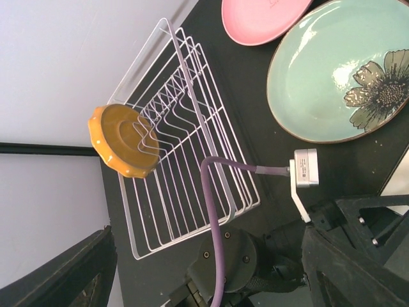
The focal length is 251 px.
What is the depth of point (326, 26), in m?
0.354
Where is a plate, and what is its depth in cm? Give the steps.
Location: (124, 141)
Endpoints: (100, 106), (148, 173)
Span in the image = √((148 - 100)² + (173 - 106)²) = 82 px
True span ≈ 18.4 cm
Distance from the camera = focal length · true span / span in the image = 251 · 18.4 / 82 = 56.3 cm
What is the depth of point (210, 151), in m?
0.498
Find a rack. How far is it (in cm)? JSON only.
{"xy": [192, 192], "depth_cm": 57.2}
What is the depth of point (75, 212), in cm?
90.5
